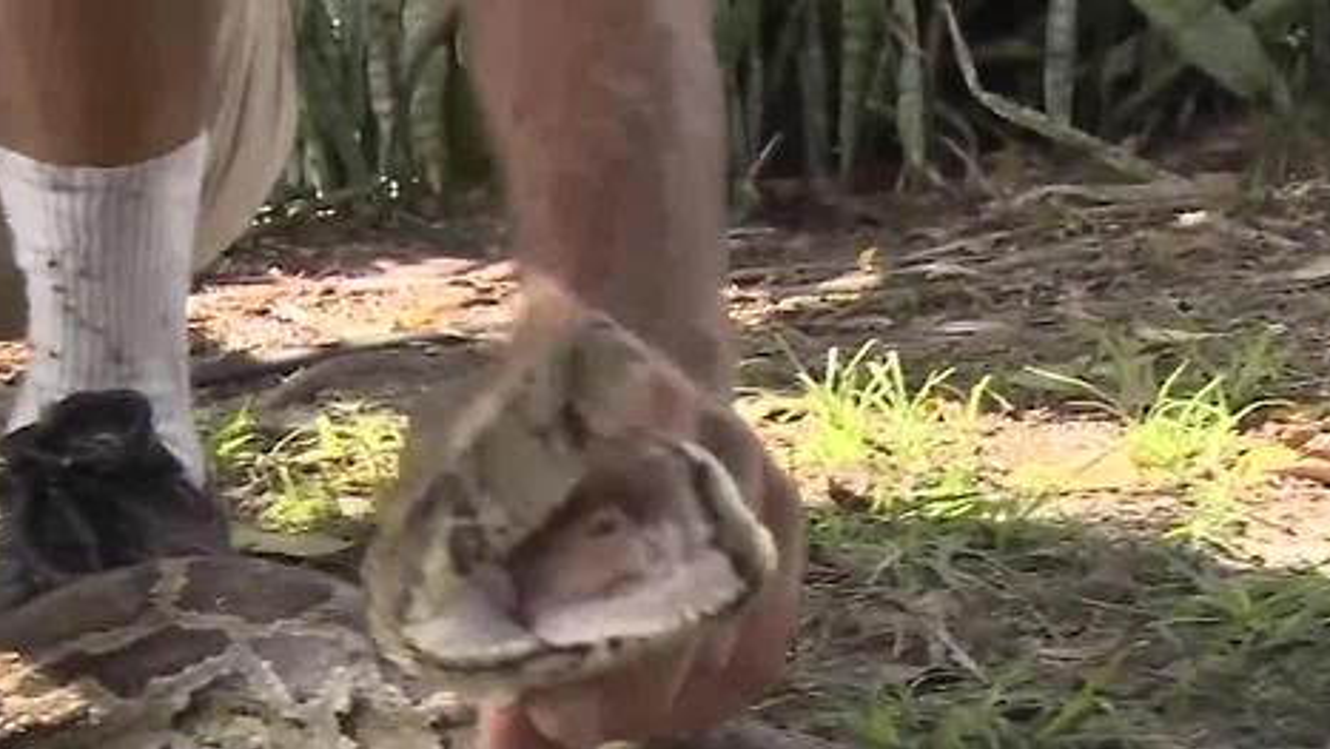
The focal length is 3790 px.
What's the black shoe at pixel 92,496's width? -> 0.10m.
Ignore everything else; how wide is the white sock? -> 0.09m.
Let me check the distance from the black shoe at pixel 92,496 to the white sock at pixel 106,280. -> 0.11m.
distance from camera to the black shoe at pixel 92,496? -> 1.97m.
